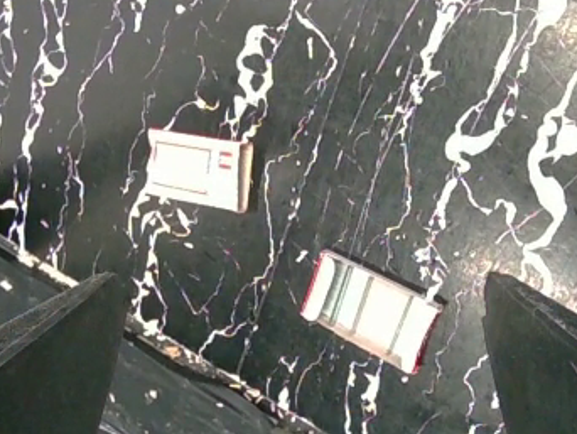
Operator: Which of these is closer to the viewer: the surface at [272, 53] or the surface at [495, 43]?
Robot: the surface at [495, 43]
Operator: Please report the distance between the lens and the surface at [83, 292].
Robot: 128 mm
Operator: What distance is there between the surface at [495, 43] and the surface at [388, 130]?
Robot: 68 mm
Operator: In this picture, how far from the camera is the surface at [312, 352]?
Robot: 378 mm
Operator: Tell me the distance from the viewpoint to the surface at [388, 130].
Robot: 342 mm
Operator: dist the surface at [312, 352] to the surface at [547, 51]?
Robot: 202 mm
